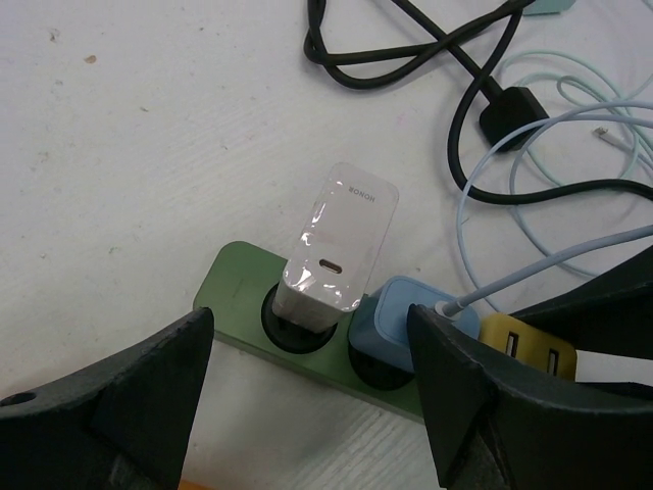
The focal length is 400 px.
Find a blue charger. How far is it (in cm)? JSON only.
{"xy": [378, 329], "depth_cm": 14.9}
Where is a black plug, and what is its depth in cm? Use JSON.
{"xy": [515, 107], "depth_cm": 25.7}
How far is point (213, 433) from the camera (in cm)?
19.2
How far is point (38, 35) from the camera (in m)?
0.239
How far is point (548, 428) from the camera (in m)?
0.057
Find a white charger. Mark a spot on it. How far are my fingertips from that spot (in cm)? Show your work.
Where the fingertips would meet: pixel (311, 314), depth: about 14.8 cm
White charger: pixel (328, 271), depth: about 13.8 cm
Ahead = object depth - fingertip depth = 13.8 - 14.8 = -1.0 cm
Right of the fingertips: about 0.6 cm
Down from the fingertips: about -1.7 cm
Straight-line distance = sqrt(ahead^2 + right^2 + down^2) = sqrt((-1.0)^2 + 0.6^2 + (-1.7)^2) = 2.1 cm
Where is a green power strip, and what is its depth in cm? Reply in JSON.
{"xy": [246, 271], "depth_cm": 19.1}
